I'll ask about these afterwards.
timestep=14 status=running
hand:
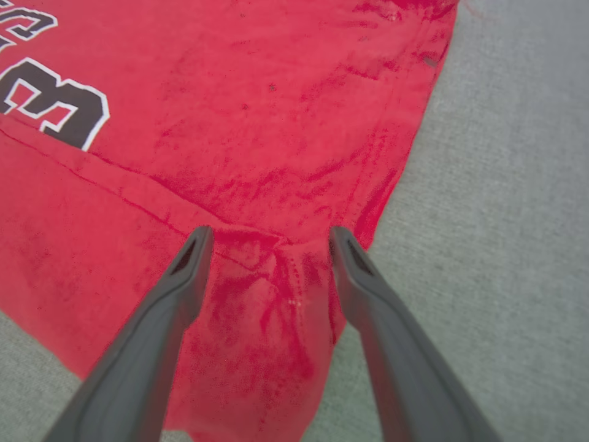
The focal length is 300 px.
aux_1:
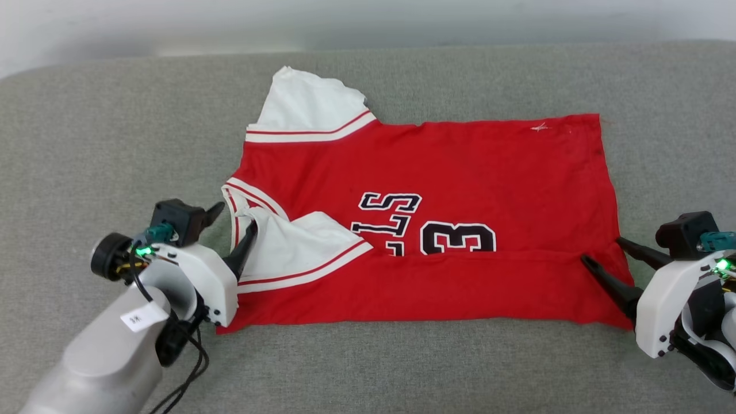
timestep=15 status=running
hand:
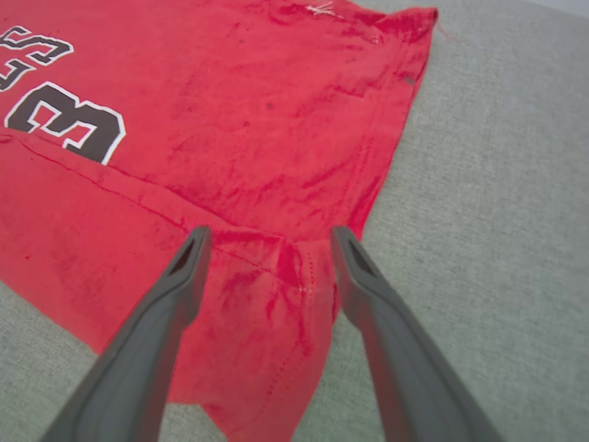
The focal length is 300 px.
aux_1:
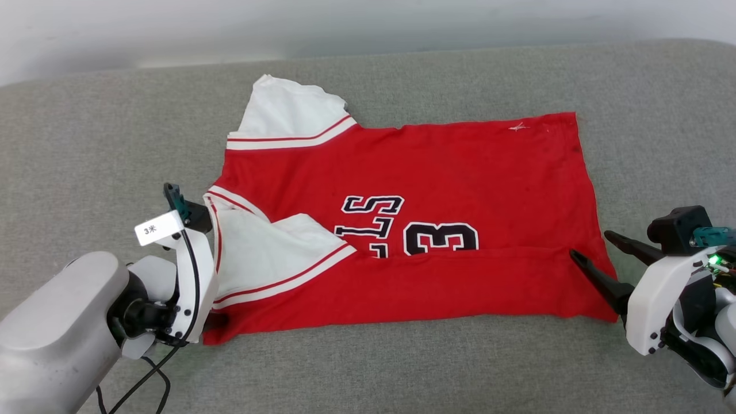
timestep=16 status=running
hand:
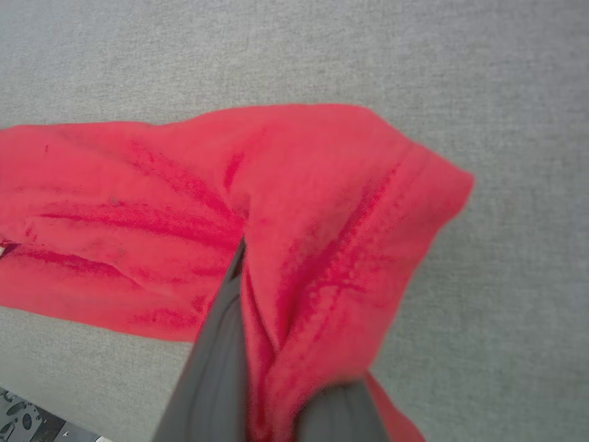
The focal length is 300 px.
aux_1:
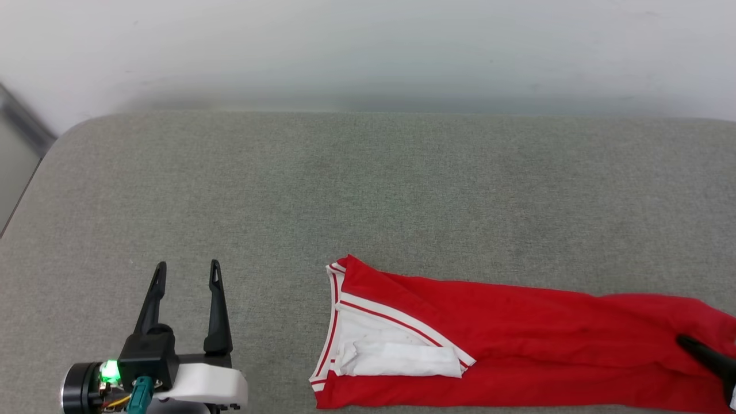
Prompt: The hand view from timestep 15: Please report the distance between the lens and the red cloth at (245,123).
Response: Approx. 169 millimetres.

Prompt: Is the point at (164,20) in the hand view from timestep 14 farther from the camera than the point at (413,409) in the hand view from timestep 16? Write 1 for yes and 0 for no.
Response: 1

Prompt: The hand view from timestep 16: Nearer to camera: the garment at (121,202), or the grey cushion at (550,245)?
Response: The grey cushion.

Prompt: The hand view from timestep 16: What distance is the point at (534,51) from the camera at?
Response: Approx. 138 millimetres.

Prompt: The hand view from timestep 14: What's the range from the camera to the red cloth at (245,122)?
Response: Approx. 145 millimetres.

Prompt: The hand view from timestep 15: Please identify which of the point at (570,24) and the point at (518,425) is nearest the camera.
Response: The point at (518,425).

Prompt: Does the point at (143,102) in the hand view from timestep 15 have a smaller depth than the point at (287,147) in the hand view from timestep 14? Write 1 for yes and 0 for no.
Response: 0

